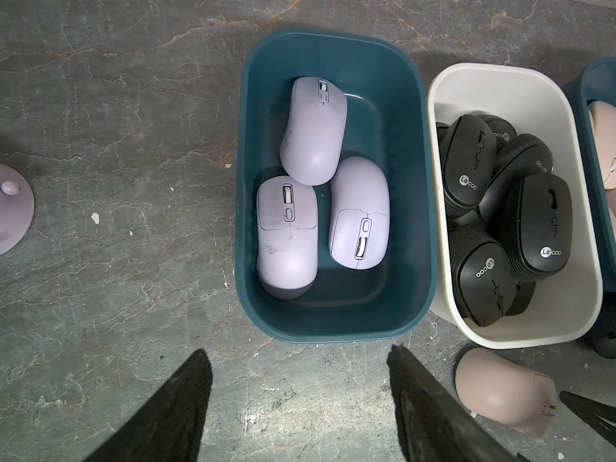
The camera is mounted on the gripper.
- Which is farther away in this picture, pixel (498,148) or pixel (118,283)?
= pixel (498,148)
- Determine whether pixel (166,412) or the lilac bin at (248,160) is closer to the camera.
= pixel (166,412)
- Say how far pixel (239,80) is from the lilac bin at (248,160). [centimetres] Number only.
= 11.8
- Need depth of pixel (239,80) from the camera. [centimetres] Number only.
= 27.3
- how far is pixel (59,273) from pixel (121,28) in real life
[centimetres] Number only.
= 23.7
